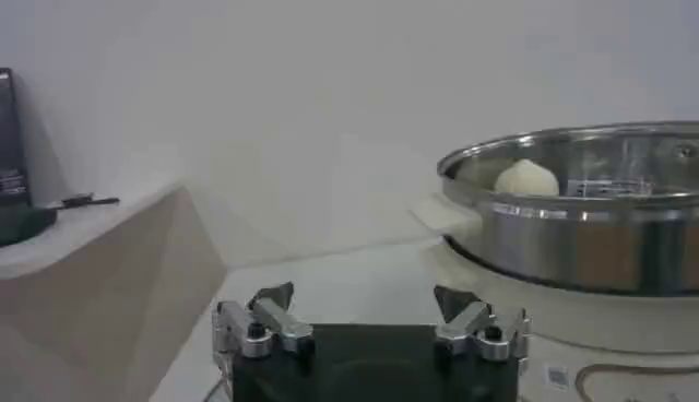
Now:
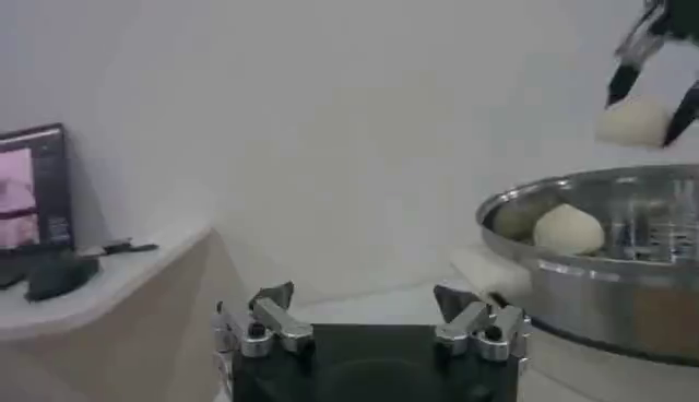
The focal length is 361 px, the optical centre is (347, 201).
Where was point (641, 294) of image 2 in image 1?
[580, 230]
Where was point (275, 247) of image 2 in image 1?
[244, 205]
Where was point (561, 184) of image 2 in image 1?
[522, 141]
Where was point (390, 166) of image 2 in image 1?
[361, 125]
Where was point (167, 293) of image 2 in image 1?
[133, 251]
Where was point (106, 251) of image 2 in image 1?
[65, 205]
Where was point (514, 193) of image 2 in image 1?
[477, 149]
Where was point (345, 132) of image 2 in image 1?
[316, 89]
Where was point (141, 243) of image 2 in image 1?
[103, 197]
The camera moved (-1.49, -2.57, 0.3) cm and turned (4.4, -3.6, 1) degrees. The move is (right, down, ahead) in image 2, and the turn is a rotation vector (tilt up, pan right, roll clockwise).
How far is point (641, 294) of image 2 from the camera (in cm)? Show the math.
Same point in image 1: (580, 230)
Lens distortion: small
Without the rotation = (580, 230) rotated by (-4.4, 3.6, -1) degrees = (617, 256)
Shift in y = 256 - 294 = -38 px
Pixels from centre = 256 - 201 = 55 px
Depth = (focal length * move down - pixels from centre * move ahead) / shift = (361 * (-2.57) - 55 * 0.3) / (-38) = (-927.77 - 16.5) / (-38) = -944.27 / (-38) = 24.8 cm
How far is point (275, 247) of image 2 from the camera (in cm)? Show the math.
Same point in image 1: (244, 205)
Lens distortion: small
Without the rotation = (244, 205) rotated by (-4.4, 3.6, -1) degrees = (268, 234)
Shift in y = 234 - 247 = -13 px
Pixels from centre = 234 - 201 = 33 px
Depth = (focal length * move down - pixels from centre * move ahead) / shift = (361 * (-2.57) - 33 * 0.3) / (-13) = (-927.77 - 9.9) / (-13) = -937.67 / (-13) = 72.1 cm
